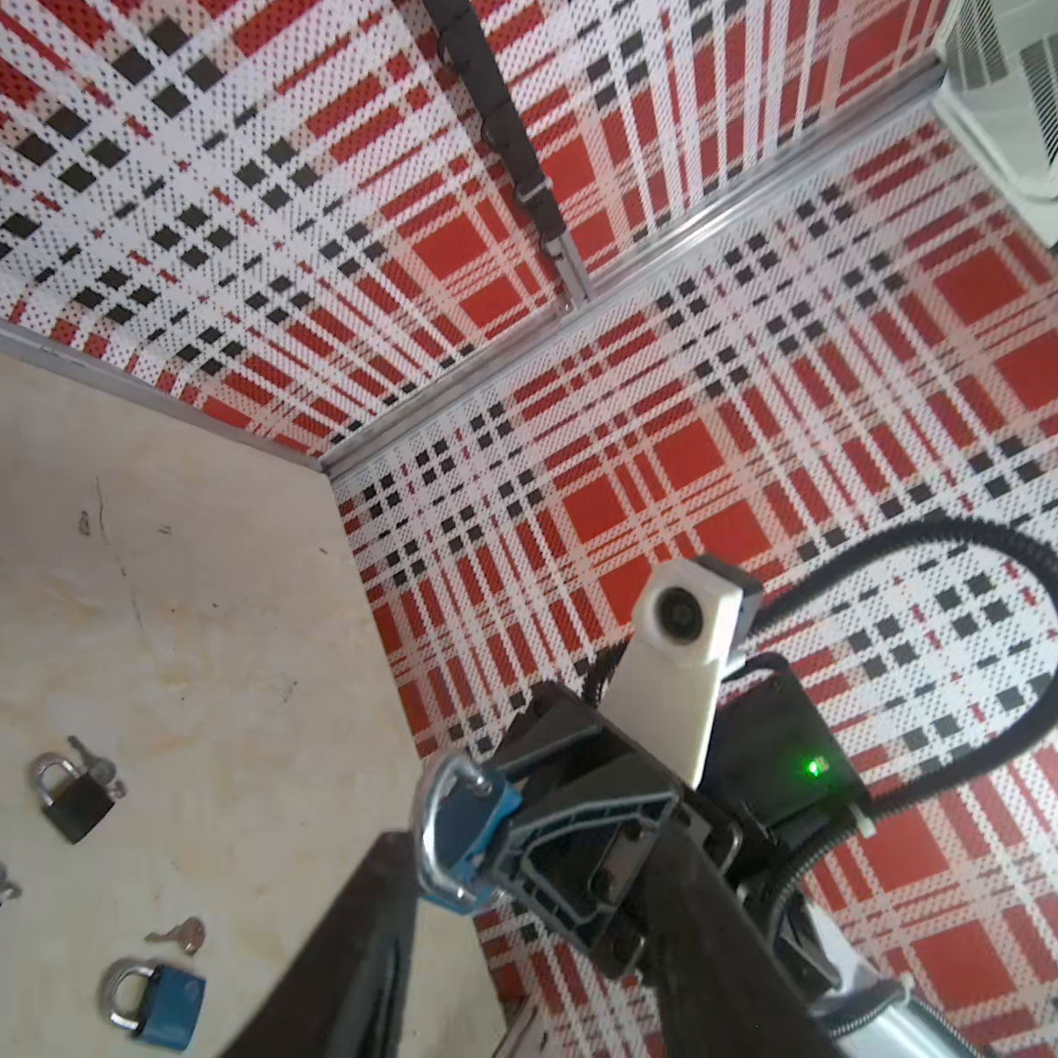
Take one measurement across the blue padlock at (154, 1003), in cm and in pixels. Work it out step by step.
Real size ≈ 5.9 cm
Edge pixels: (104, 989), (198, 1016)
Apparent size = sqrt((198 - 104)^2 + (1016 - 989)^2) = 98 px
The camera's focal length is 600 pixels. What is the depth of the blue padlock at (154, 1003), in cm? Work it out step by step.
Distance from the camera = focal length * real size / apparent size = 600 * 5.9 / 98 = 36.1 cm
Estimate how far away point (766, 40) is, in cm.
60.9
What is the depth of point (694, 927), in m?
0.07
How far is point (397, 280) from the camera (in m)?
0.69
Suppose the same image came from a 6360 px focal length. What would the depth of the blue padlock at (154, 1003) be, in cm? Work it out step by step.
Distance from the camera = focal length * real size / apparent size = 6360 * 5.9 / 98 = 382.9 cm
